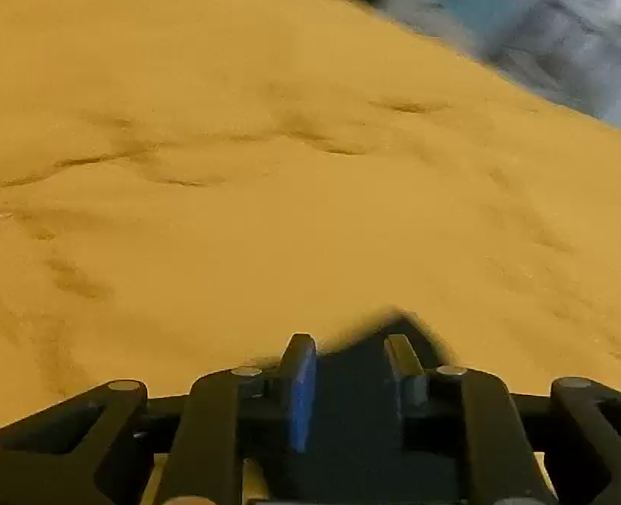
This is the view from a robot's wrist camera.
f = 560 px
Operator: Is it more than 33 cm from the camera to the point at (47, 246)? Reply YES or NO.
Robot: NO.
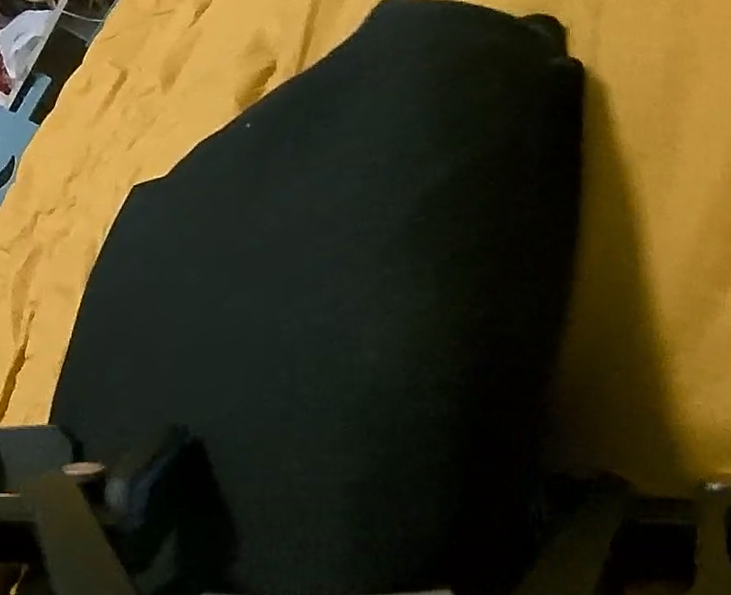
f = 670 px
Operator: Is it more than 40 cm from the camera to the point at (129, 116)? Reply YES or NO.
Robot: YES.
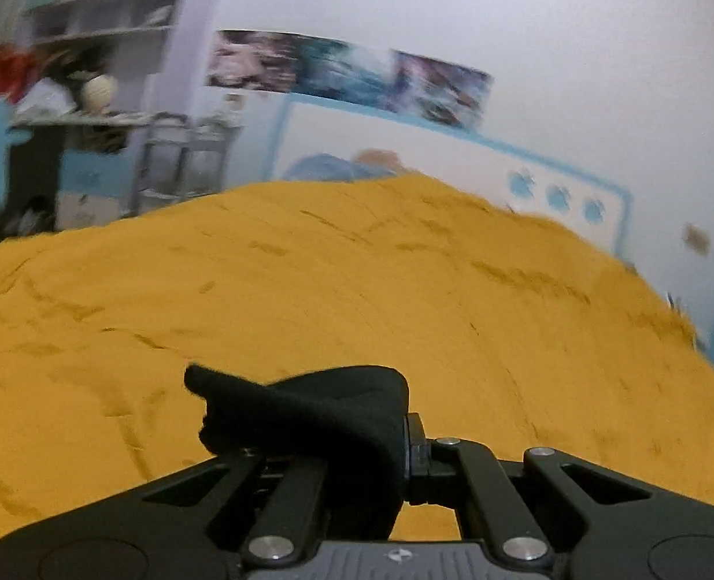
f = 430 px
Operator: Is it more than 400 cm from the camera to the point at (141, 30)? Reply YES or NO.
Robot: NO.
